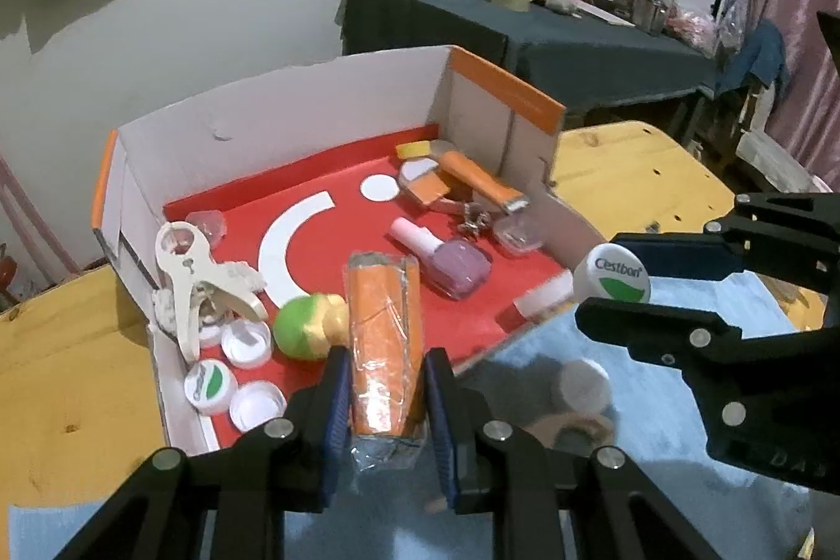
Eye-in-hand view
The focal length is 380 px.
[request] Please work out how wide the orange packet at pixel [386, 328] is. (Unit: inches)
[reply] 0.9 inches
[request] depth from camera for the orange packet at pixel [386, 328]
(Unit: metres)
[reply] 0.117 metres
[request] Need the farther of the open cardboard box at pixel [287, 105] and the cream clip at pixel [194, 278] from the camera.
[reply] The open cardboard box
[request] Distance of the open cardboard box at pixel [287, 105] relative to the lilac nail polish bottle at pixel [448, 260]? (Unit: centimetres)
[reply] 16.4 centimetres
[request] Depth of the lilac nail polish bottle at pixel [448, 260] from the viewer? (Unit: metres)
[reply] 0.243 metres
